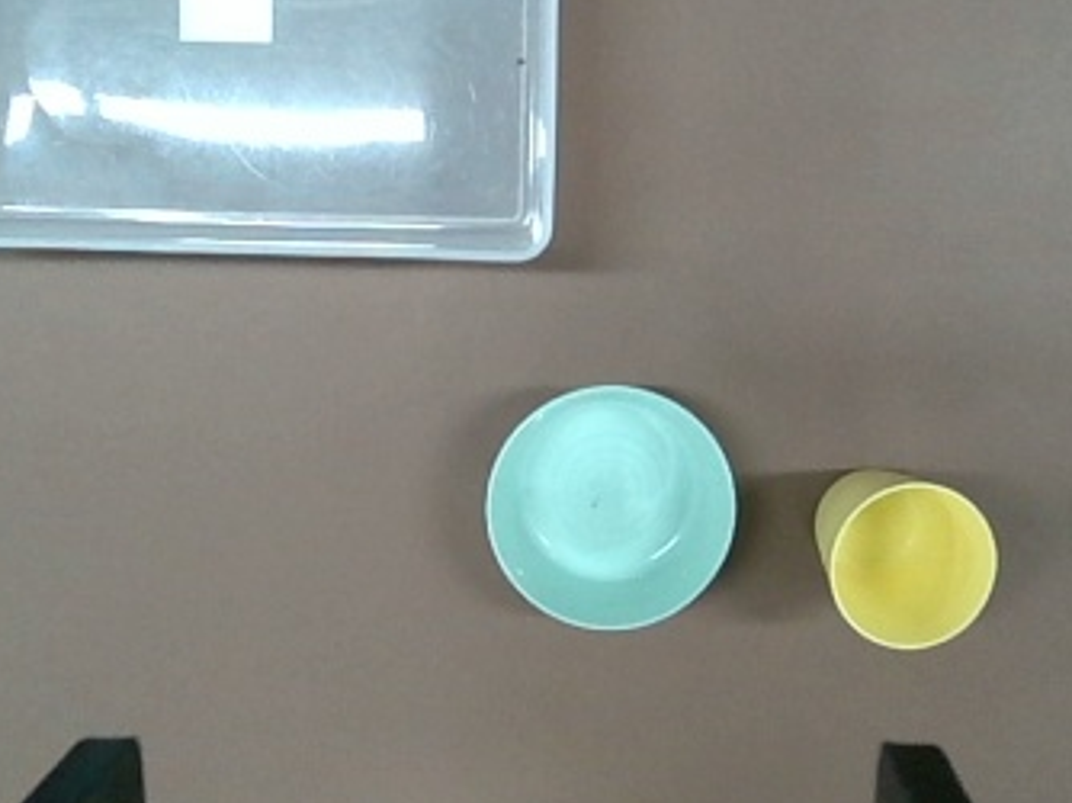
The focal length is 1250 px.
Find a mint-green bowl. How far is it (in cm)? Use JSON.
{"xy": [611, 496], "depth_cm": 64.2}
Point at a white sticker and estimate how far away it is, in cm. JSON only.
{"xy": [226, 4], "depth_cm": 61.1}
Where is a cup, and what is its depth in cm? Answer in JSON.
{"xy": [909, 557], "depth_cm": 62.9}
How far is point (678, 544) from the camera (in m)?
0.636
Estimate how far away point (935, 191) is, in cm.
62.9
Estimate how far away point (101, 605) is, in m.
0.642
